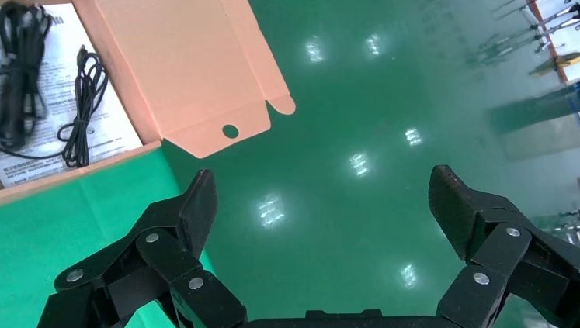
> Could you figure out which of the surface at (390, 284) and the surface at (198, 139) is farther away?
The surface at (390, 284).
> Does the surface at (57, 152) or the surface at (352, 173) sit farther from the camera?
The surface at (352, 173).
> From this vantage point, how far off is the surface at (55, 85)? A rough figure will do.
Approx. 41 cm.
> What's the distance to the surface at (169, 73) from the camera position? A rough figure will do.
Approx. 45 cm.
